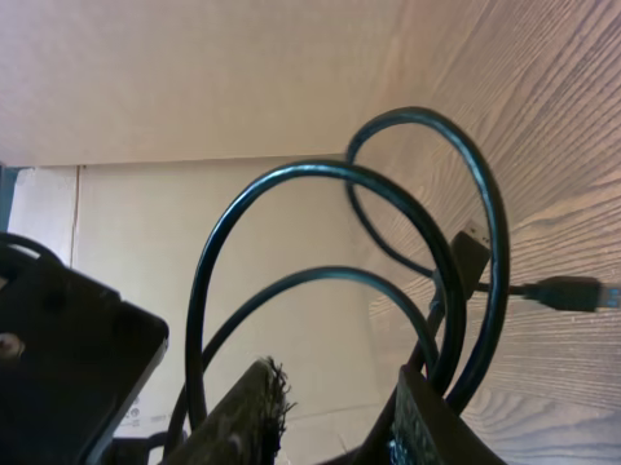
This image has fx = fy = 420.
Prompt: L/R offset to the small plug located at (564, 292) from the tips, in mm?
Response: Right 180 millimeters.

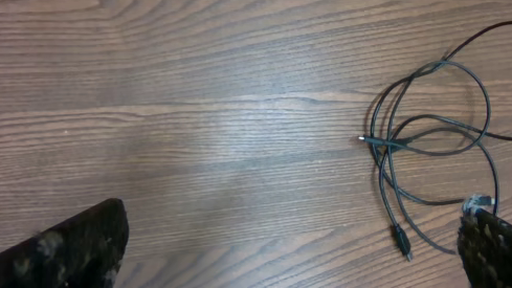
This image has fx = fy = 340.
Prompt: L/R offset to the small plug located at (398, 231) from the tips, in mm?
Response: Right 121 millimeters.

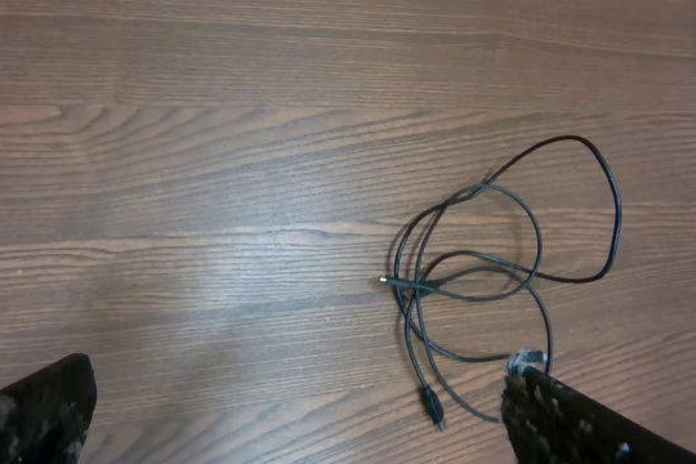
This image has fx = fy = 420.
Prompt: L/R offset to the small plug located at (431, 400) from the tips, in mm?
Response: Right 124 millimeters.

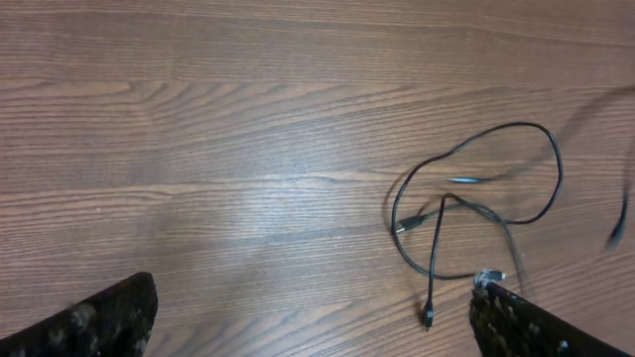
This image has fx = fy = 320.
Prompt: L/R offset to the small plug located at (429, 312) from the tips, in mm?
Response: Right 144 millimeters.

